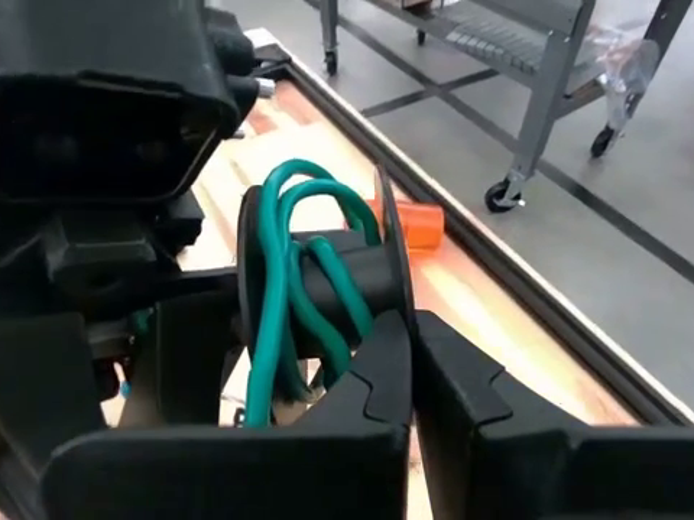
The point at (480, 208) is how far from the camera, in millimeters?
Somewhere near 1635 millimeters.

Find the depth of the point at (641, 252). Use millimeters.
It's about 1496 millimeters away.

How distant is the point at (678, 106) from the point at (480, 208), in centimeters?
About 123.2 centimeters, straight-line.

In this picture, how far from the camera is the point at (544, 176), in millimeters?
About 1749 millimeters from the camera.

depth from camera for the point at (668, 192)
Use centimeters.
That's 168.2 centimeters.

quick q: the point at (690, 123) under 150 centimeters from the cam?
No

